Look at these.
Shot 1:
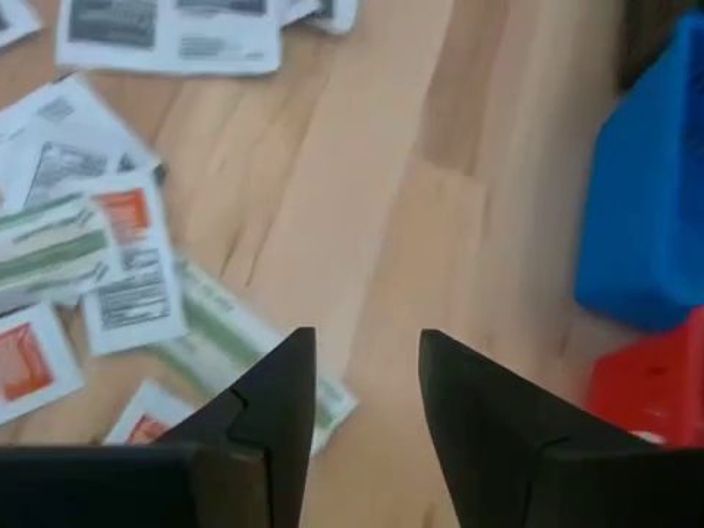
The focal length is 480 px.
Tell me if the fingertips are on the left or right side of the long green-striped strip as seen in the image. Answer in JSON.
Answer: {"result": "right"}
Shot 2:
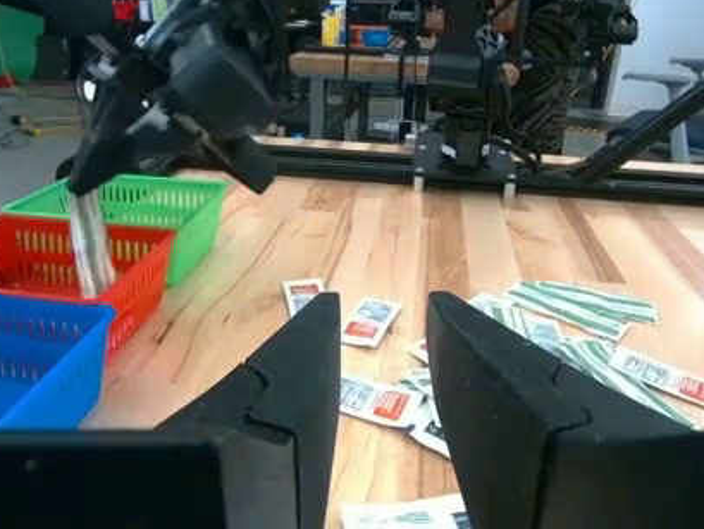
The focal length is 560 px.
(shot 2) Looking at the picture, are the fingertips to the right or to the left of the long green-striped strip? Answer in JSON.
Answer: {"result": "left"}
